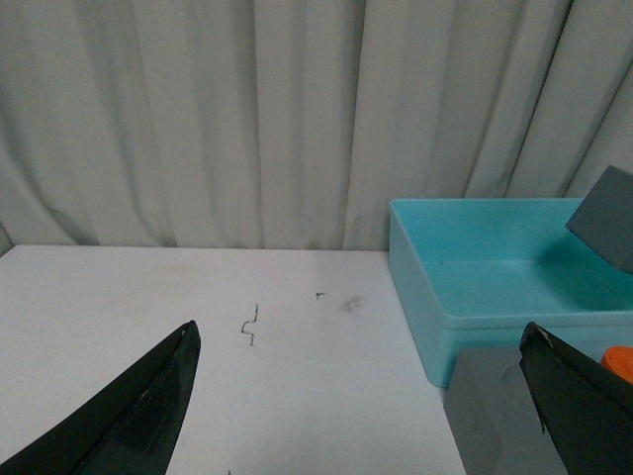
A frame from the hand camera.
Can you tell me whether the spot at (x=570, y=297) or the round-recess cube near (x=485, y=406) is closer to the camera? Answer: the round-recess cube near (x=485, y=406)
